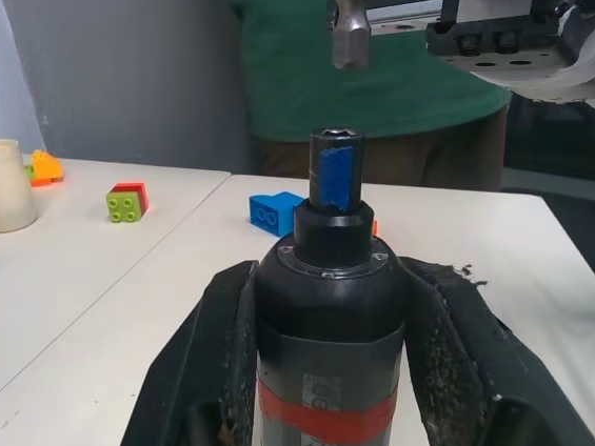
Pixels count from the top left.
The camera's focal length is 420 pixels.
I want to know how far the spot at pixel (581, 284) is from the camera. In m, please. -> About 0.337 m
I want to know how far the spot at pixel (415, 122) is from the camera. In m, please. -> About 0.582 m
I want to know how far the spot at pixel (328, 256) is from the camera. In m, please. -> About 0.081 m
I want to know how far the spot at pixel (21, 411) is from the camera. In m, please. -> About 0.231 m
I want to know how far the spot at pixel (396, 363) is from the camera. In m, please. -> About 0.088 m
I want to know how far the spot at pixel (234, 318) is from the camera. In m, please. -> About 0.070 m
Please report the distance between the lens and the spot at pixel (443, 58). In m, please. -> About 0.134 m
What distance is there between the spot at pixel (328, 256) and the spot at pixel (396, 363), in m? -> About 0.029 m
